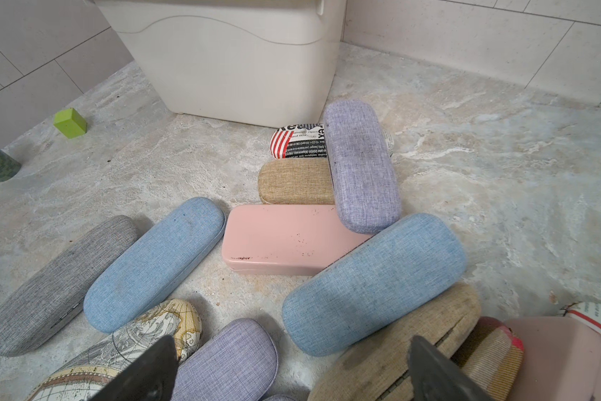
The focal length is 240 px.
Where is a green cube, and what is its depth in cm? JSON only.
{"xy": [69, 123], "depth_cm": 40.8}
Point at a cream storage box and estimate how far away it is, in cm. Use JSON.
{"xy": [224, 57], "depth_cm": 28.7}
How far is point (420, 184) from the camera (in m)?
0.304
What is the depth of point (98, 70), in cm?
56.3
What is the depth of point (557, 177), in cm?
28.9
